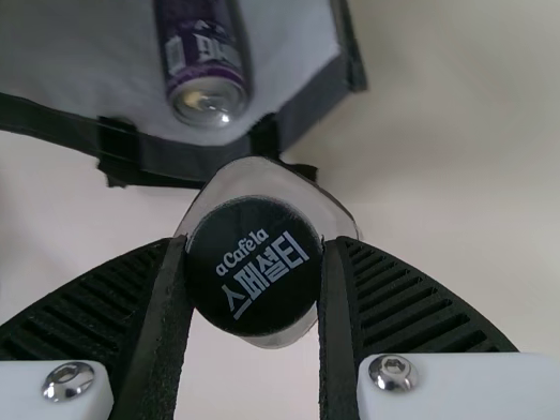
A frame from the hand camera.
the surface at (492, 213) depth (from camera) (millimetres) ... 331
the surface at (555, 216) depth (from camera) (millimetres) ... 326
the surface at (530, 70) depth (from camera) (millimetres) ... 352
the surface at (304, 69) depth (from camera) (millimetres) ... 273
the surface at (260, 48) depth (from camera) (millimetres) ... 322
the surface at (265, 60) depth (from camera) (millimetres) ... 315
